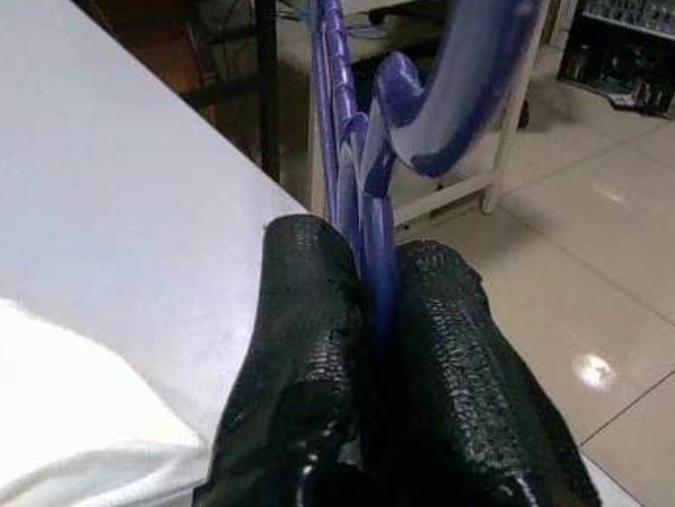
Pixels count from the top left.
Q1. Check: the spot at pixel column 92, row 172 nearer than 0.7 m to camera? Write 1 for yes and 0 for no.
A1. 1

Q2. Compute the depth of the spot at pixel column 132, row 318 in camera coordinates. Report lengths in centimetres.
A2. 25.9 cm

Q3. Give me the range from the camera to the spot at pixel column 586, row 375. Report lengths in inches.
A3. 45.2 in

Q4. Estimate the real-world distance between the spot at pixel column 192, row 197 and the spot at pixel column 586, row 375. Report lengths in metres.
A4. 0.994 m

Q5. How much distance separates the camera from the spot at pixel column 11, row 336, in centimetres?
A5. 22.6 cm

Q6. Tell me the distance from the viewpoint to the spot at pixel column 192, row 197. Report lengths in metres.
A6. 0.332 m

